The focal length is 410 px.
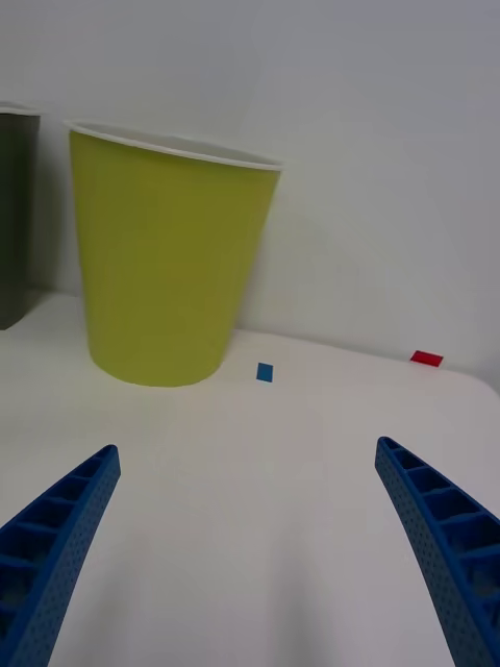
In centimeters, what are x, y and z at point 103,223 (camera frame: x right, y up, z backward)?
(-12.4, 9.5, -34.7)

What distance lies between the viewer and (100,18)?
0.412 m

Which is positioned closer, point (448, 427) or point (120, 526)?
point (120, 526)

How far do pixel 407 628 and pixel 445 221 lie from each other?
436 mm

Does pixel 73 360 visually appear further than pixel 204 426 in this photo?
Yes

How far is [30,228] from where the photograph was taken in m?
0.452

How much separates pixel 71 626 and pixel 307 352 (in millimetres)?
406

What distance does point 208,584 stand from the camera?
0.847ft

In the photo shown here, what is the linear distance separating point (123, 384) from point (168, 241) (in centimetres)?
16.2

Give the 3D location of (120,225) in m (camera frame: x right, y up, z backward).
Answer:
(-0.107, 0.091, -0.341)

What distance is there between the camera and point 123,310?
384 mm

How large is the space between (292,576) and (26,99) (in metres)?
0.535

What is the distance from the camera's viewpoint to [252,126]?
0.458 metres

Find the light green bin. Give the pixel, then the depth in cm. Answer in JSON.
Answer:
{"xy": [167, 272], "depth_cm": 36.1}

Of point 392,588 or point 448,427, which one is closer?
point 392,588

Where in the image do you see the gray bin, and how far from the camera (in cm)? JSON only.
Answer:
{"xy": [16, 219], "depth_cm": 41.7}

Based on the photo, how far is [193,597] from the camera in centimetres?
24.9

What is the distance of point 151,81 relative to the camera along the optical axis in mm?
438

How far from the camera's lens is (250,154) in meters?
0.459
